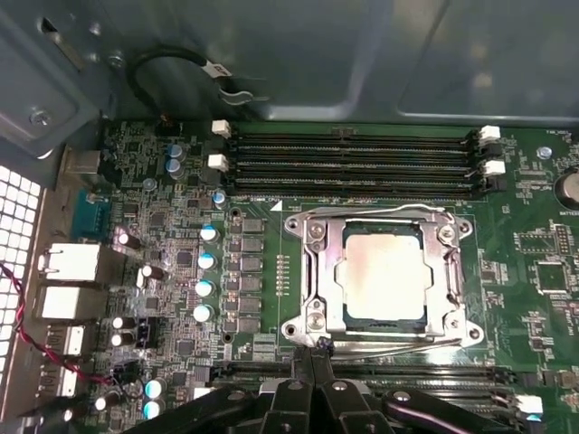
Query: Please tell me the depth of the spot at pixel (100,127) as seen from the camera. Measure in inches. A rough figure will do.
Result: 8 in.
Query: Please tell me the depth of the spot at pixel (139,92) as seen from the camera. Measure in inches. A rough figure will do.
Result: 7 in.
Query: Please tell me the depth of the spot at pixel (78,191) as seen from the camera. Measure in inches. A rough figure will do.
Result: 8 in.
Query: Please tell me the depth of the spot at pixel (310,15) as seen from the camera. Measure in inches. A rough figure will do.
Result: 6 in.
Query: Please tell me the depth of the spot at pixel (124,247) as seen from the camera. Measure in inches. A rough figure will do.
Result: 8 in.
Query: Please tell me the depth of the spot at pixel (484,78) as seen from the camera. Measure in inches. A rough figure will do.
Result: 7 in.
